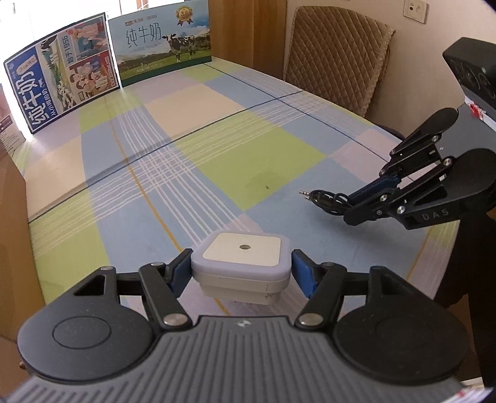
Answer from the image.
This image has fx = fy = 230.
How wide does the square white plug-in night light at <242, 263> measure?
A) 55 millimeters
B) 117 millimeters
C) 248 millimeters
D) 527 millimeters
A)

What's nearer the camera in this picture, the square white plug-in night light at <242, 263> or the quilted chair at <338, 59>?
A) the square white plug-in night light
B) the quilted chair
A)

